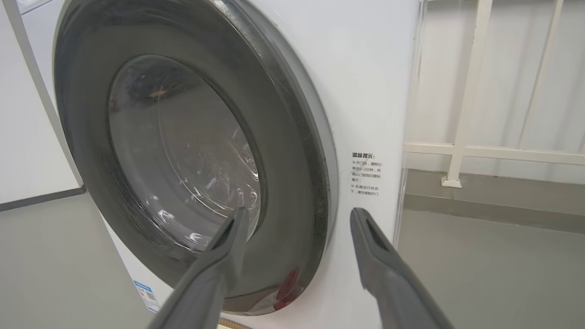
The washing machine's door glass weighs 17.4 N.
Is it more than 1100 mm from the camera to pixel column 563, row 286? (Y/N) N
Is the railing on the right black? No, it's white.
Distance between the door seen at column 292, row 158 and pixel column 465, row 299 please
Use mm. 708
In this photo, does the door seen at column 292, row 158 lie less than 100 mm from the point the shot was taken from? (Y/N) N
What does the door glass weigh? 17.4 N
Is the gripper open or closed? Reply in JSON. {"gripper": "open"}
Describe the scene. A white front-loading appliance that looks like a washing machine, with a round, dark-rimmed door, fills much of the view. Two dark gripper fingers reach in from the bottom edge. A white railing stands in front of a pale wall on the right, above a grey floor.
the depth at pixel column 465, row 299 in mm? 652
